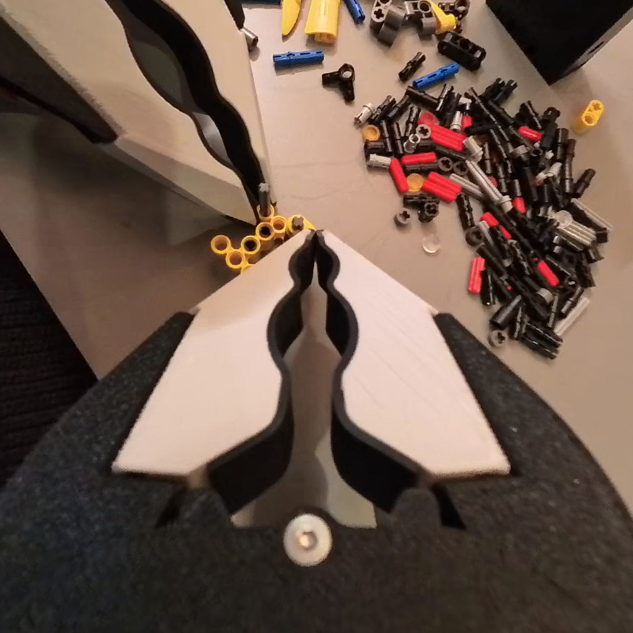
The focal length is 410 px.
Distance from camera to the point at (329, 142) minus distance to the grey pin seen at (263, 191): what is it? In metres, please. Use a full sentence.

Relative to the camera, the point at (329, 142) is deeper than the grey pin seen at (263, 191) by 0.033 metres.

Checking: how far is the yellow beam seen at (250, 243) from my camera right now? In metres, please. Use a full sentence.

The distance between the lens and the yellow beam seen at (250, 243) is 0.165 metres.

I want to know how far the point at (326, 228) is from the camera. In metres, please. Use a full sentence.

In this image, the depth of the point at (326, 228) is roughly 0.180 metres.

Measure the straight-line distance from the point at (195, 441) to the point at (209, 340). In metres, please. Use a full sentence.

The distance of the point at (195, 441) from the point at (209, 340) is about 0.025 metres.

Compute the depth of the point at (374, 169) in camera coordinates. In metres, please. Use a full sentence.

From the lens, the point at (374, 169) is about 0.185 metres away.

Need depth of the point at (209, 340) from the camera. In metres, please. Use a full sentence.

The z-distance from the camera to the point at (209, 340) is 0.090 metres.

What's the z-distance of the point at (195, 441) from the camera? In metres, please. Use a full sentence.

The camera is separated from the point at (195, 441) by 0.071 metres.

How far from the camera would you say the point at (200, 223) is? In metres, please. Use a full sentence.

Relative to the camera, the point at (200, 223) sits at a depth of 0.174 metres.

